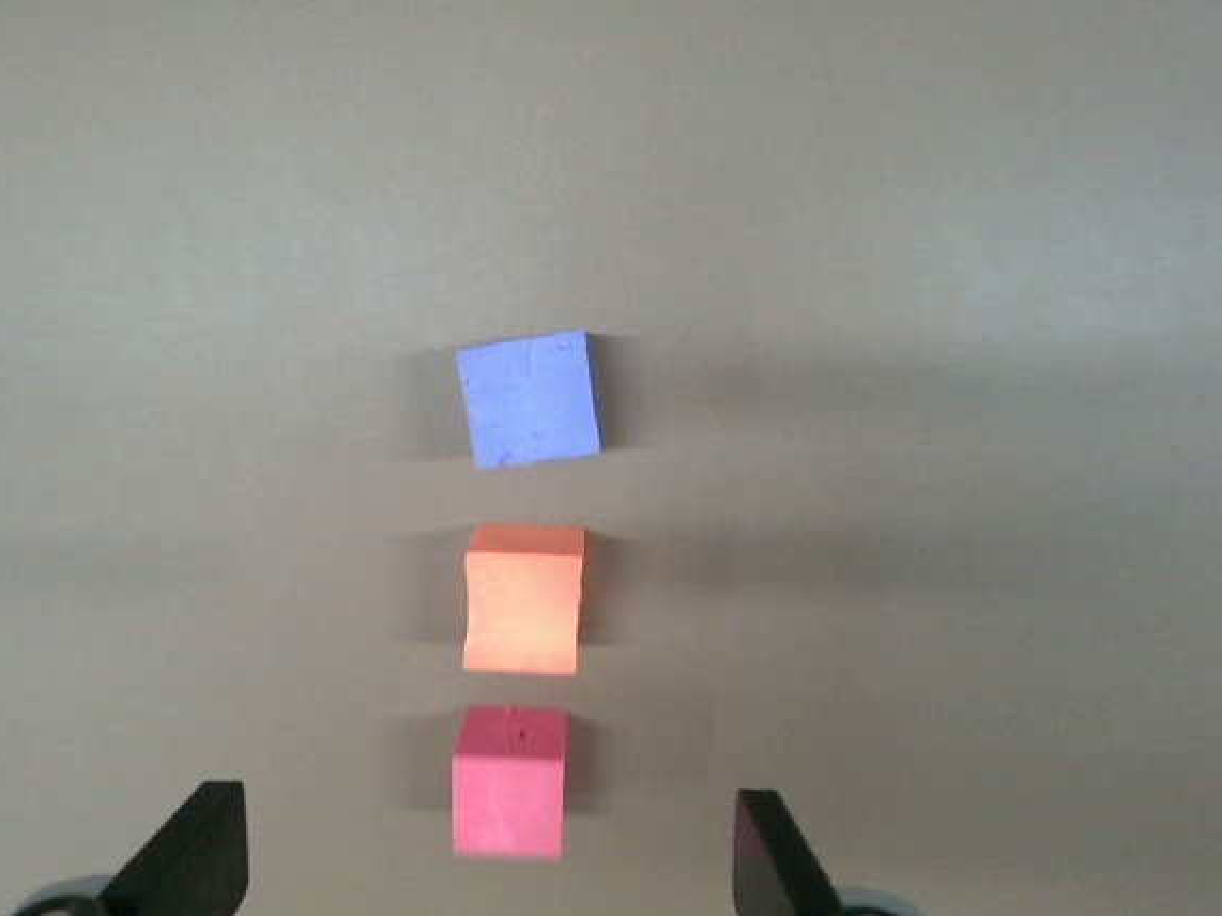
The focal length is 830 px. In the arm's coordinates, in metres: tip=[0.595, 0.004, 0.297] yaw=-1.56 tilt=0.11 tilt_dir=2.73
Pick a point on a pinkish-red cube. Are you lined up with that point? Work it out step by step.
Pinkish-red cube: at (508, 784)
Where the gripper would land: (547, 547)
Gap right in the image ≈ -0.023 m
Gap up in the image ≈ -0.129 m
Image right, in the arm's axes = (cos(yaw), sin(yaw)) = (cos(-1.56), sin(-1.56)) = (0.011, -1.000)
Image up, in the arm's axes = (-sin(yaw), cos(yaw)) = (1.000, 0.011)
Move = gap right × image right + gap up × image up = -0.023 × (0.011, -1.000) + (-0.129) × (1.000, 0.011) = (-0.129, 0.022) m
Goal = tip + move = (0.595, 0.004) + (-0.129, 0.022) = (0.466, 0.026) m
Length of the move = √((-0.129)² + 0.022²) = 0.131 m
Lined up (within 0.02 m)? 0.131 ≥ 0.02, so no
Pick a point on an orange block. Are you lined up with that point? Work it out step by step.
Orange block: at (525, 598)
Where the gripper would land: (547, 547)
Gap right in the image ≈ -0.010 m
Gap up in the image ≈ -0.024 m
Image right, in the arm's axes = (cos(yaw), sin(yaw)) = (cos(-1.56), sin(-1.56)) = (0.011, -1.000)
Image up, in the arm's axes = (-sin(yaw), cos(yaw)) = (1.000, 0.011)
Move = gap right × image right + gap up × image up = -0.010 × (0.011, -1.000) + (-0.024) × (1.000, 0.011) = (-0.024, 0.010) m
Goal = tip + move = (0.595, 0.004) + (-0.024, 0.010) = (0.571, 0.014) m
Length of the move = √((-0.024)² + 0.010²) = 0.026 m
Lined up (within 0.02 m)? 0.026 ≥ 0.02, so no
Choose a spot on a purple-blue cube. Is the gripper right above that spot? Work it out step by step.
Purple-blue cube: at (529, 399)
Where the gripper would land: (547, 547)
Gap right in the image ≈ -0.005 m
Gap up in the image ≈ 0.076 m
Image right, in the arm's axes = (cos(yaw), sin(yaw)) = (cos(-1.56), sin(-1.56)) = (0.011, -1.000)
Image up, in the arm's axes = (-sin(yaw), cos(yaw)) = (1.000, 0.011)
Move = gap right × image right + gap up × image up = -0.005 × (0.011, -1.000) + 0.076 × (1.000, 0.011) = (0.076, 0.006) m
Goal = tip + move = (0.595, 0.004) + (0.076, 0.006) = (0.671, 0.010) m
Length of the move = √(0.076² + 0.006²) = 0.076 m
Lined up (within 0.02 m)? 0.076 ≥ 0.02, so no
